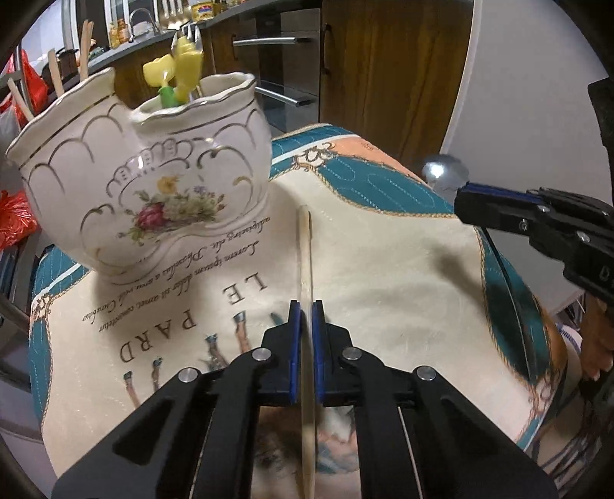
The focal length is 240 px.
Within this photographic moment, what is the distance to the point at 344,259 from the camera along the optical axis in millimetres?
150

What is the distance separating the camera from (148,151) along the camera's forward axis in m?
0.096

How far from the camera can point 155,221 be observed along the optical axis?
0.121m

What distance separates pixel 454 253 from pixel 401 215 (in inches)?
2.05

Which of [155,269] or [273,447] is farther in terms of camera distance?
[155,269]

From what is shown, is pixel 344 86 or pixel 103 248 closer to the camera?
pixel 103 248

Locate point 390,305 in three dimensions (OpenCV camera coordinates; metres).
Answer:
(0.051, 0.031, 0.130)

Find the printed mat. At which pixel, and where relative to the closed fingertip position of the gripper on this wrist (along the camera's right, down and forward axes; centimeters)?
(384, 250), offset (5.4, -3.6, 2.4)

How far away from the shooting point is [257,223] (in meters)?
0.170

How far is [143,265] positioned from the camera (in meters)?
0.137

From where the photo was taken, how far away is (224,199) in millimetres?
132

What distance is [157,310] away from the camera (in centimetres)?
12.6

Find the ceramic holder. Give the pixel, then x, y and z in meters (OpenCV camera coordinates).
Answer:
[146, 188], at (-0.086, -0.034, 0.103)

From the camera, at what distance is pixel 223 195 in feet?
0.422

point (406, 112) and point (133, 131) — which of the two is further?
point (406, 112)

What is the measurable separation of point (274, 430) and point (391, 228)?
151 millimetres

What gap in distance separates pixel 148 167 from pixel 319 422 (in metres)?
0.156

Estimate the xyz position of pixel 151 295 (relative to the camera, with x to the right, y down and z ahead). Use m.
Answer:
(-0.103, 0.029, 0.133)

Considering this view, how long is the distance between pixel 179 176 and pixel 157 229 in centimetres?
4.1
